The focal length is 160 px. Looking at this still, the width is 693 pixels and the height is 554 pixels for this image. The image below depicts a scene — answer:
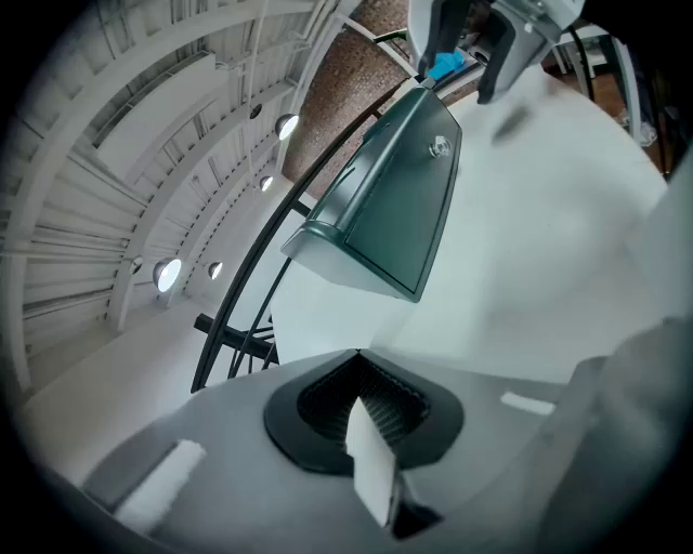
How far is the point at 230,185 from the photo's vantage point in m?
3.141

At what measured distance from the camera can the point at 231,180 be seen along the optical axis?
3.132 meters

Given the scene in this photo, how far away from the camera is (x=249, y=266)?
858mm

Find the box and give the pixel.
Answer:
(395, 200)
